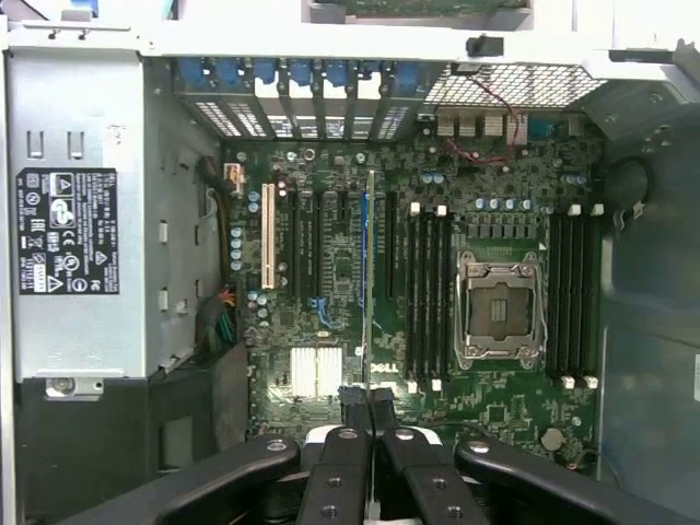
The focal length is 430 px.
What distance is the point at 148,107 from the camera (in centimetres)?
22.3

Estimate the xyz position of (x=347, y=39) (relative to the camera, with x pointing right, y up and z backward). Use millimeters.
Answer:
(-1, 113, -213)

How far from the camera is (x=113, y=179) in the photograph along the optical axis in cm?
21.7

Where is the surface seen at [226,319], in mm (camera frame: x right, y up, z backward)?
(-94, -40, -331)

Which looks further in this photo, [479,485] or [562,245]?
[562,245]

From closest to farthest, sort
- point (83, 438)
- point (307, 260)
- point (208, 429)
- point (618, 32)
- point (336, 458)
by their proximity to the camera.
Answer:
point (336, 458) → point (83, 438) → point (208, 429) → point (307, 260) → point (618, 32)

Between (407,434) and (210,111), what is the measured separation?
0.251m

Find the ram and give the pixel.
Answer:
(371, 275)

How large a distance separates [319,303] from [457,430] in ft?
0.545

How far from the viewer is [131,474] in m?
0.221

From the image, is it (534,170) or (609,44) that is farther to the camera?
(534,170)

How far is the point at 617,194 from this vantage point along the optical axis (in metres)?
0.356

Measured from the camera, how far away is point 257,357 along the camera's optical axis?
36.9cm

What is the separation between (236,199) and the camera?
36.2cm

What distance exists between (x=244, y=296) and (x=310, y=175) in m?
0.116

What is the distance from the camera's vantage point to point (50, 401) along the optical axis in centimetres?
21.7

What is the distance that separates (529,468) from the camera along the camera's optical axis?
91 millimetres

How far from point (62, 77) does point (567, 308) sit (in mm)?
394
